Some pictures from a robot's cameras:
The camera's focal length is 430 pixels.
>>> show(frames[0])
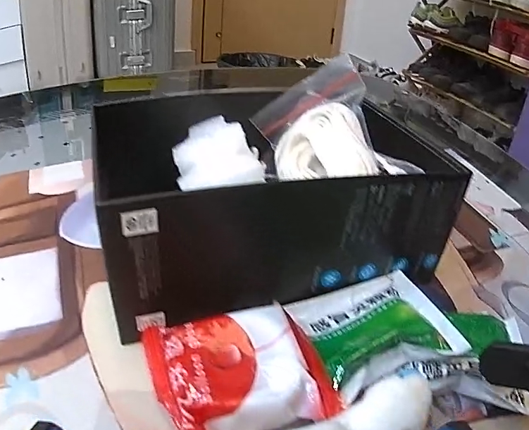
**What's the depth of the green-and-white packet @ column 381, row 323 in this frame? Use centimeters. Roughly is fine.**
18cm.

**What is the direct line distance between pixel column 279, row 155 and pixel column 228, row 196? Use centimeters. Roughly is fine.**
10cm.

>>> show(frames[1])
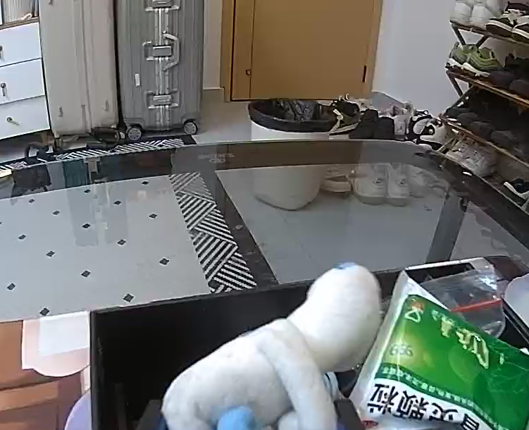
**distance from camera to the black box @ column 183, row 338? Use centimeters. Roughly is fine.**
16cm.

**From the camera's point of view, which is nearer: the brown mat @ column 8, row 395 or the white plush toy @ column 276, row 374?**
The white plush toy.

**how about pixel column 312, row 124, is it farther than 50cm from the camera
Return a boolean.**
True

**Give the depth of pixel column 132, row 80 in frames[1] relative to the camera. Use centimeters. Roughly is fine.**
167cm.

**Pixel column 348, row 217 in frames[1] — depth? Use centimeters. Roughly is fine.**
42cm.

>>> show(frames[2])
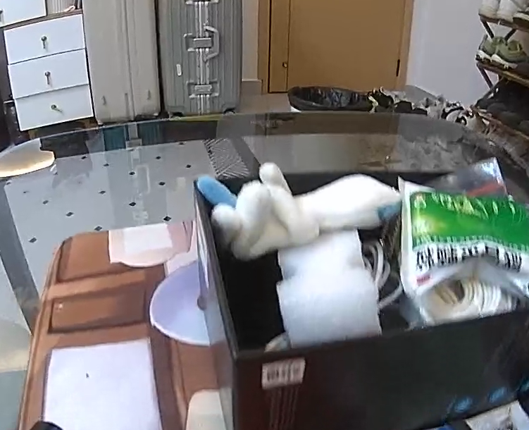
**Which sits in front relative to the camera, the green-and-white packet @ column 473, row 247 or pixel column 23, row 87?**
The green-and-white packet @ column 473, row 247.

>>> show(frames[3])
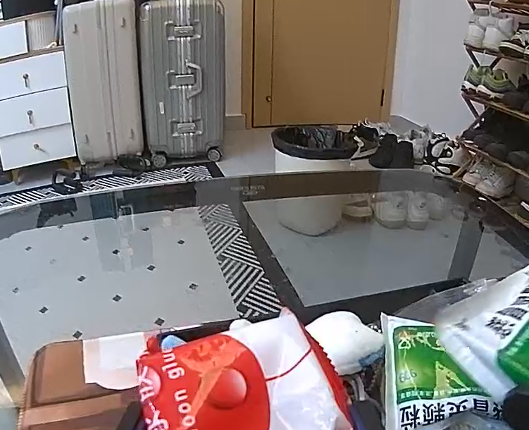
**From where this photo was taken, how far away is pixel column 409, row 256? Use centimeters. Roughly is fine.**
43cm.

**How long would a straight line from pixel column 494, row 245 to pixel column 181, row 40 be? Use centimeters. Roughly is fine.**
153cm.

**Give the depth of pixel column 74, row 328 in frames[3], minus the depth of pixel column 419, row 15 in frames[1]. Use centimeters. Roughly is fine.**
-180cm.

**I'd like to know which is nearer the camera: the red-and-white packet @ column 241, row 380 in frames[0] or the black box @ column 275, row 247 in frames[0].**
The red-and-white packet.

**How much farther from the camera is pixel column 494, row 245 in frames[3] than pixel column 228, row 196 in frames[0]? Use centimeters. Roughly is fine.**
29cm.

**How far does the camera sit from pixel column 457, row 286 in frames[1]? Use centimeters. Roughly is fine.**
16cm.

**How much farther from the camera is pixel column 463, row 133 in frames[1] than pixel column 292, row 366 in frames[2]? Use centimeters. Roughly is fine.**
156cm.

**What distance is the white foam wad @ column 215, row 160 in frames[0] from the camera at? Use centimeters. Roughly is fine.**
21cm.

